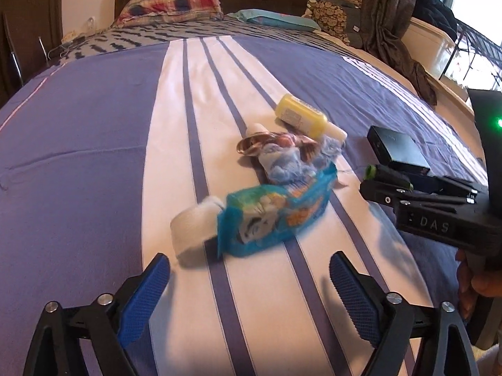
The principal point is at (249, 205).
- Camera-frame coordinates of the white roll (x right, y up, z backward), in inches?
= (-1.2, -0.6, -4.3)
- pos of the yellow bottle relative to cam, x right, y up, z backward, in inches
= (2.0, 3.3, -8.3)
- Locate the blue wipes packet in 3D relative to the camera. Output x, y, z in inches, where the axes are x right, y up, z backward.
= (0.5, -0.3, -4.5)
